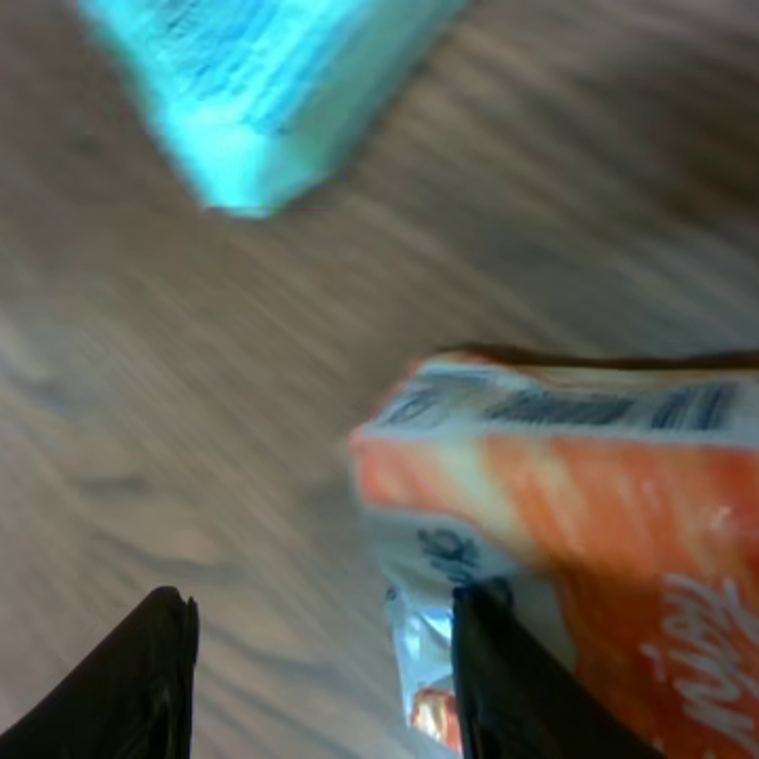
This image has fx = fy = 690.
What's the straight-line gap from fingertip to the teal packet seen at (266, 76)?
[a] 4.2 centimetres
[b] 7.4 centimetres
[b] 7.4 centimetres
